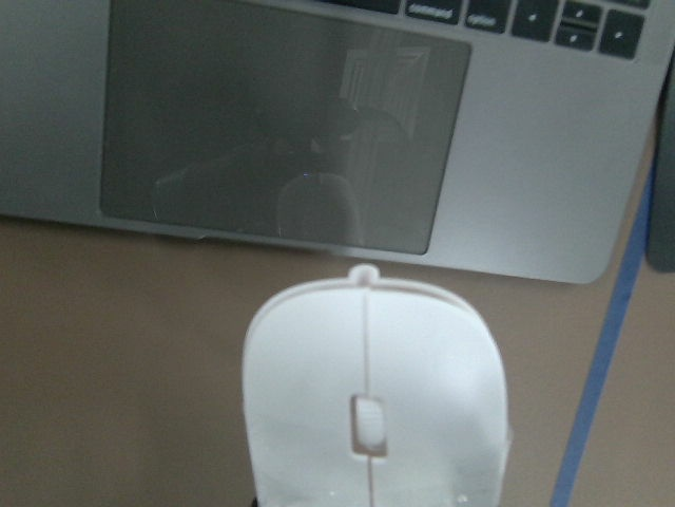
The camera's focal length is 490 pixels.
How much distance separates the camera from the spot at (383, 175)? 8.3in
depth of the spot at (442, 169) 8.3in
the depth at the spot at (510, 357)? 9.5in
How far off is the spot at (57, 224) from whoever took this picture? 8.3in
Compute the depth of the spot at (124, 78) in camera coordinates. 7.6in
